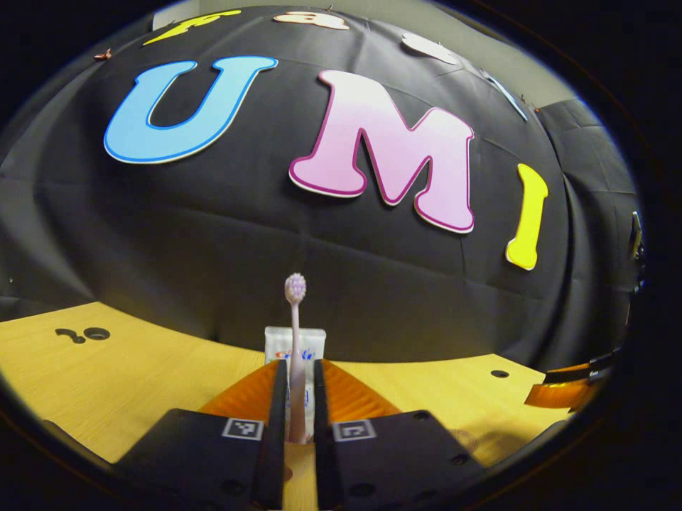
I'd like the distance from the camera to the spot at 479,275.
42.9 cm
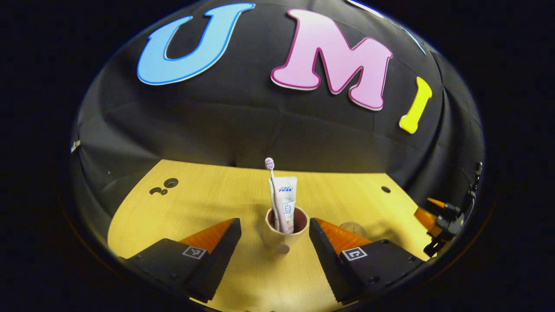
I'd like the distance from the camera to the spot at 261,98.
30.0 cm
